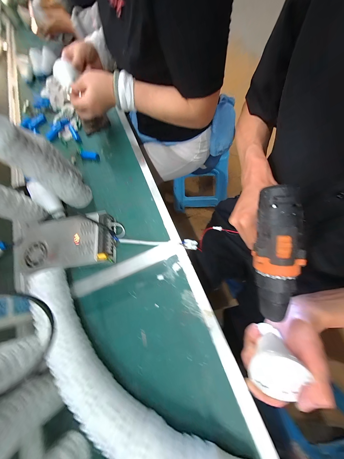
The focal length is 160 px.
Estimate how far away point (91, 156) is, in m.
0.476
